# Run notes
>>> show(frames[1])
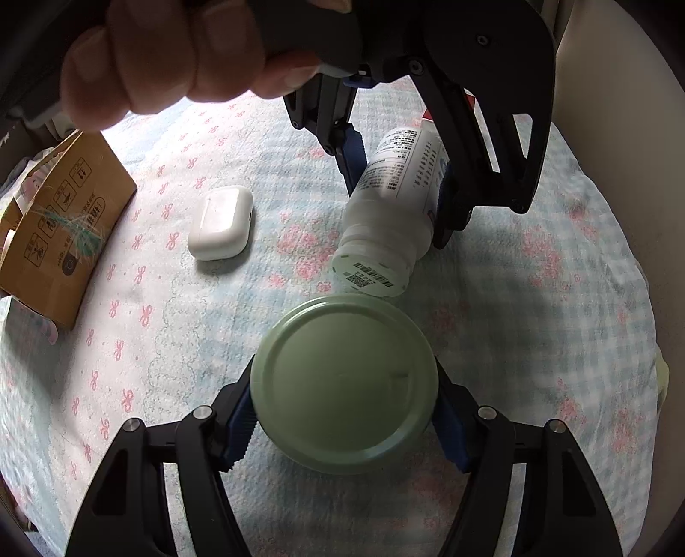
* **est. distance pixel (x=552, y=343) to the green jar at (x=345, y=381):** 13.4 centimetres
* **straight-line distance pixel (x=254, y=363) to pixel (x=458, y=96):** 12.6 centimetres
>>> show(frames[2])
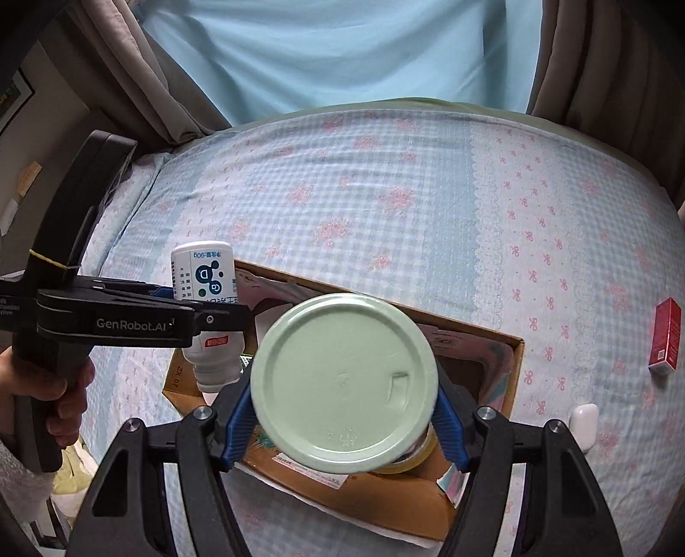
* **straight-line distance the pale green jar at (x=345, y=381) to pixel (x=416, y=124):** 51.0 centimetres
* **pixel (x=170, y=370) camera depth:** 23.8 centimetres
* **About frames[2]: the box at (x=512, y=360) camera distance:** 16.4 centimetres
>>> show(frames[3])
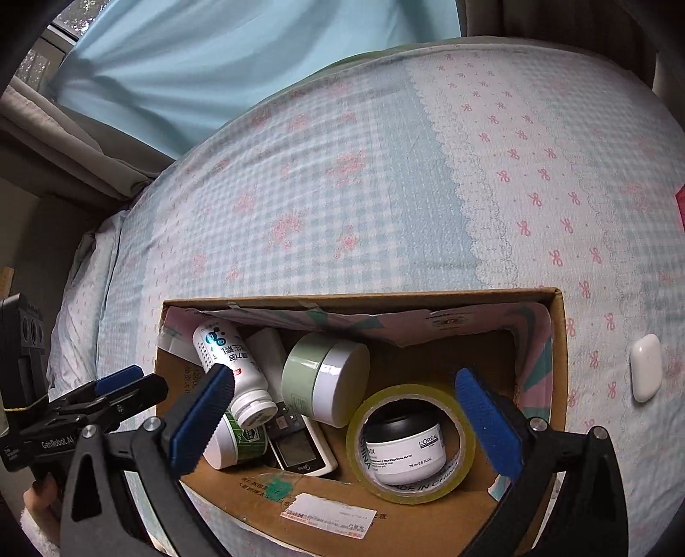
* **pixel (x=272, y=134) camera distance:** 38.4 centimetres
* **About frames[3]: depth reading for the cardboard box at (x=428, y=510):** 13.7 centimetres
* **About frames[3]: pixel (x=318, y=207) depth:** 29.5 centimetres
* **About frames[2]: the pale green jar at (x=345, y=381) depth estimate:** 9.2 centimetres
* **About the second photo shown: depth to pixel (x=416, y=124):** 42.2 centimetres
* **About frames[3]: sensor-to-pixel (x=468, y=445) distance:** 13.8 centimetres
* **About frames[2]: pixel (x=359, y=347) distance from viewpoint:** 9.7 centimetres
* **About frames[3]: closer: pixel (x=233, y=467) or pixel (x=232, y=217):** pixel (x=233, y=467)
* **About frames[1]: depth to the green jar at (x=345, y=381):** 9.1 centimetres
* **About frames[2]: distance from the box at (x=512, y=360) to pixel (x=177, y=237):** 61.6 centimetres
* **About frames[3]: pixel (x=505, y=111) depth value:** 22.2 centimetres
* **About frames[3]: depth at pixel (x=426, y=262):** 22.6 centimetres
